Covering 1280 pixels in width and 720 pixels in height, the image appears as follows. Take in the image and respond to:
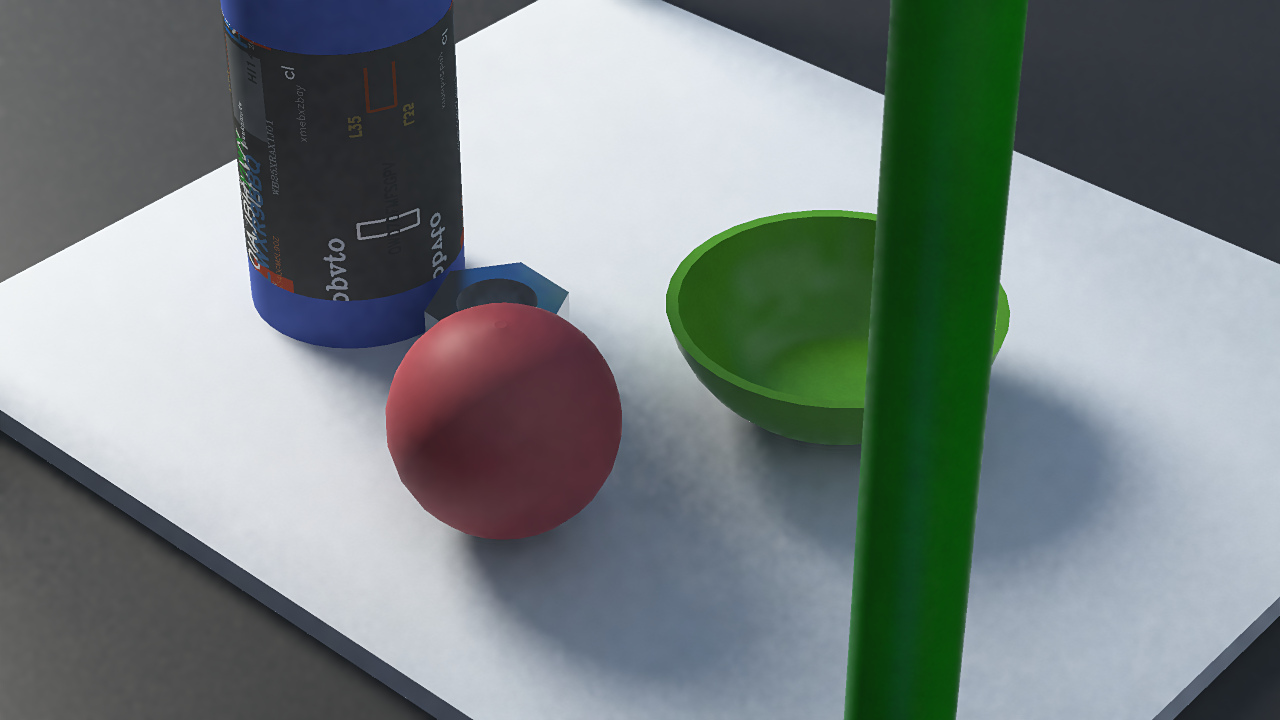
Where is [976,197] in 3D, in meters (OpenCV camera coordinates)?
(0.050, -0.024, 0.388)

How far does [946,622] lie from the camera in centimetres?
43.9

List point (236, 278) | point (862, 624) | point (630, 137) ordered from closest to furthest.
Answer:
1. point (862, 624)
2. point (236, 278)
3. point (630, 137)

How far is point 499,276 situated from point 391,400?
0.084 m

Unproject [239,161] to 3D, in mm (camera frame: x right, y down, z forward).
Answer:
(-101, -50, 660)

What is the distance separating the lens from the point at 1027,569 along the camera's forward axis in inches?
23.76

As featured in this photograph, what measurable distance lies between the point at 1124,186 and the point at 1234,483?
143mm

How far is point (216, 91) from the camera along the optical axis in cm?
79.0

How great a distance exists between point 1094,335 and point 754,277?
90 millimetres

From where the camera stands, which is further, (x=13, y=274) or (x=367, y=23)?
(x=13, y=274)

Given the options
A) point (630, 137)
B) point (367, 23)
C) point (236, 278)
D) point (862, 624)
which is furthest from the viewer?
point (630, 137)

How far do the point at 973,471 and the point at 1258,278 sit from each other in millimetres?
300

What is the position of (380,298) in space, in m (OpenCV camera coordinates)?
(-0.066, -0.016, 0.665)

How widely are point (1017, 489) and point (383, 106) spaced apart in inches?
7.01

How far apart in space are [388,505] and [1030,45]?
0.295 metres

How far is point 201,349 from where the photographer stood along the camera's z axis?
2.205 ft

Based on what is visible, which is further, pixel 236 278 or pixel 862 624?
pixel 236 278

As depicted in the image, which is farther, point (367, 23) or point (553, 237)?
point (553, 237)

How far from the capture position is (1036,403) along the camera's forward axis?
65.4 cm

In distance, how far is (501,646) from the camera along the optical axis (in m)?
0.582

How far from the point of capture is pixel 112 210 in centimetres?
73.7

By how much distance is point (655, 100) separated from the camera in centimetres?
77.2

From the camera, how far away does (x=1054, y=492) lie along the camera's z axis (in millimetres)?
626
